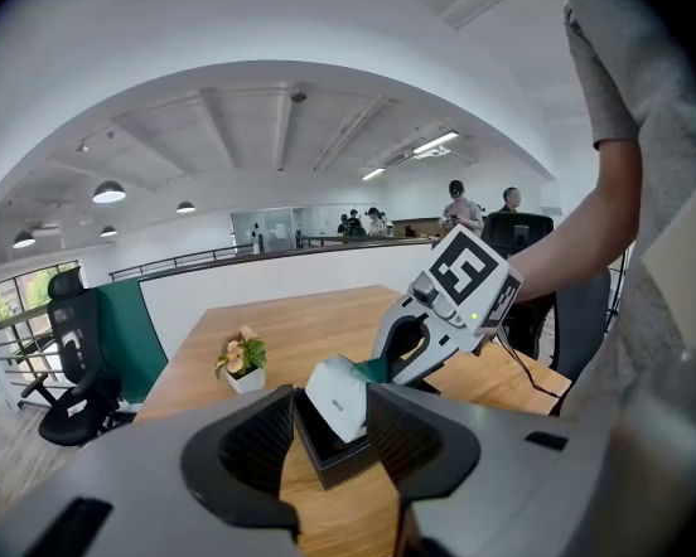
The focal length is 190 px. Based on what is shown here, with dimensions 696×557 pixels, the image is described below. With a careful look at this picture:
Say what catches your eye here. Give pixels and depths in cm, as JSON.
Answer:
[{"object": "box", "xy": [330, 461], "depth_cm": 16.0}]

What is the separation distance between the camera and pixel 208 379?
14.74 inches

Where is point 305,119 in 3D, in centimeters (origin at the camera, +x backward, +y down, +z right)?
(-339.4, -346.4, -81.8)

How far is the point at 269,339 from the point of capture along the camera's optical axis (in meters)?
0.59

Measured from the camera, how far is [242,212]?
541.1cm

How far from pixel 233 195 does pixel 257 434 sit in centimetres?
683.9

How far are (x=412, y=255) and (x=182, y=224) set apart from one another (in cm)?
690.1

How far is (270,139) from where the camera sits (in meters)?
4.06

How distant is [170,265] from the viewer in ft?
15.64

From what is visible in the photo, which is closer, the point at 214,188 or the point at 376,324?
the point at 376,324

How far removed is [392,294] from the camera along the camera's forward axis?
0.98 meters

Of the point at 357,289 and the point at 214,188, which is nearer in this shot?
the point at 357,289

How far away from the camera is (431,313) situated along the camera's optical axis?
8.21 inches

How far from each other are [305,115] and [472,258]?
4.70 meters

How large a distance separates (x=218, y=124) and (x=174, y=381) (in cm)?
491.3

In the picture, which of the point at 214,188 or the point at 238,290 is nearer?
the point at 238,290

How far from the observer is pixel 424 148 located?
11.922 ft

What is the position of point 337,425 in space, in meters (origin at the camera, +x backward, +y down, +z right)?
(-0.165, 0.151, -0.008)
